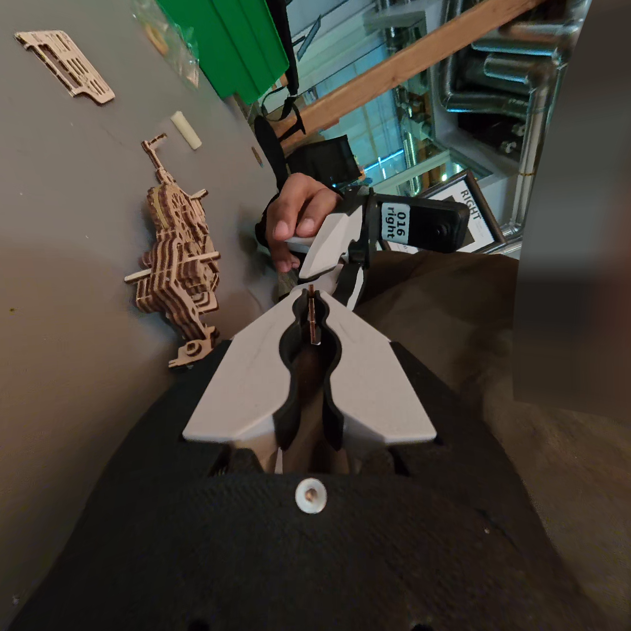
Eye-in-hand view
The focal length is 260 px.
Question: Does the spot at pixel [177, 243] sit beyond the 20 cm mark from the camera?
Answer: no

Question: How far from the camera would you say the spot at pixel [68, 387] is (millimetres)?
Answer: 83 mm

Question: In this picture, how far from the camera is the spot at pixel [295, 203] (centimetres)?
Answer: 20.3 cm

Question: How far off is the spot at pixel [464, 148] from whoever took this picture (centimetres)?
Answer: 334.2 cm

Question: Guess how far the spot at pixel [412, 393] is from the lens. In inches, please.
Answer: 3.0 in

